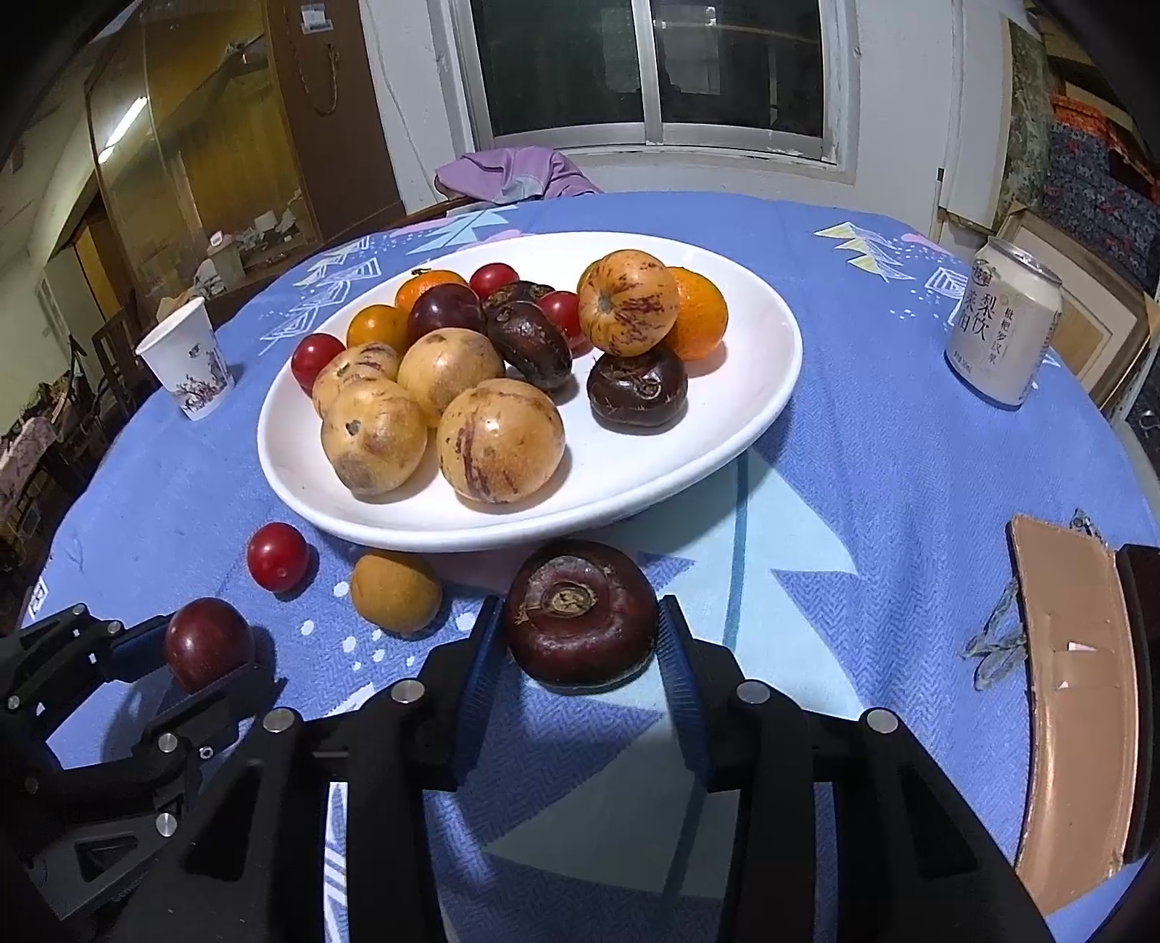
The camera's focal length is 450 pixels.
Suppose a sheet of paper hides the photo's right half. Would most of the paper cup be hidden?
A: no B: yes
A
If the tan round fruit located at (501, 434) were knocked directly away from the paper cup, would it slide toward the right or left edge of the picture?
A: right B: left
A
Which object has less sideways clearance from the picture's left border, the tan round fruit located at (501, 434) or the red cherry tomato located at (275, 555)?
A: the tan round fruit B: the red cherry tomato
B
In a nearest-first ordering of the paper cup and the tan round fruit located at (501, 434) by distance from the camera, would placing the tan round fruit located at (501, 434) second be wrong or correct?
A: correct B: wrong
B
